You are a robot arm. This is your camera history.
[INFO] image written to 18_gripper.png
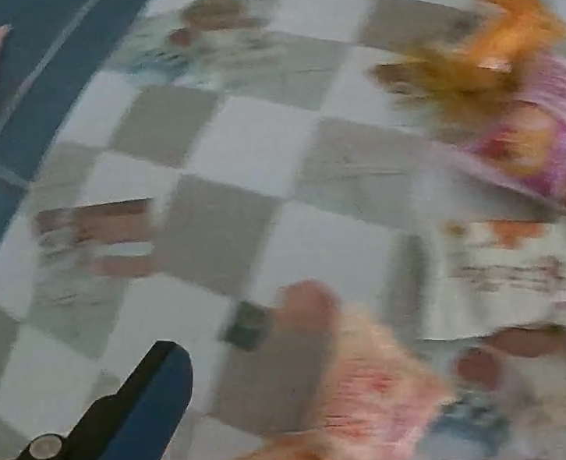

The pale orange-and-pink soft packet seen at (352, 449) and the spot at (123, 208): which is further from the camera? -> spot at (123, 208)
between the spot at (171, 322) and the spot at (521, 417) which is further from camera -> spot at (171, 322)
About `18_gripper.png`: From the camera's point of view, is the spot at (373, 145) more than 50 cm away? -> no
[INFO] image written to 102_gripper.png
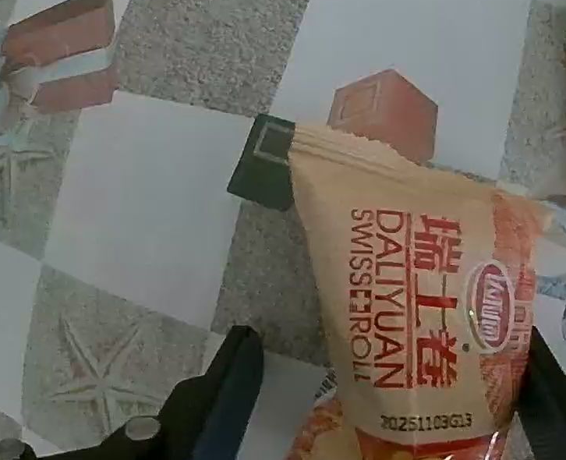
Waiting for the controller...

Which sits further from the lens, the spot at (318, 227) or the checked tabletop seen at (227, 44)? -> checked tabletop seen at (227, 44)
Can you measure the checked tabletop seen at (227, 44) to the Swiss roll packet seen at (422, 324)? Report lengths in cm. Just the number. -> 10.3
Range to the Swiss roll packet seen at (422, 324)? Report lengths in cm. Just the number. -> 8.7
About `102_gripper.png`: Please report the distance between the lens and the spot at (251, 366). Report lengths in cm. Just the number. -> 11.6
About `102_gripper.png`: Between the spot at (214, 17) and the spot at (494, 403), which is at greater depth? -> spot at (214, 17)
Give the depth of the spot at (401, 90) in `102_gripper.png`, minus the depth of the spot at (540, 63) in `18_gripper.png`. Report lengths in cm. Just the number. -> -11.3
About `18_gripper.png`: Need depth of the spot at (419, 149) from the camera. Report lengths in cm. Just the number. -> 26.3
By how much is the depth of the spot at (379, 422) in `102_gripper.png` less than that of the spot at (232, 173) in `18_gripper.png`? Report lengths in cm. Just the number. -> 19.2
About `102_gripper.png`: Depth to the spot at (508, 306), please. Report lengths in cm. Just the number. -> 8.8
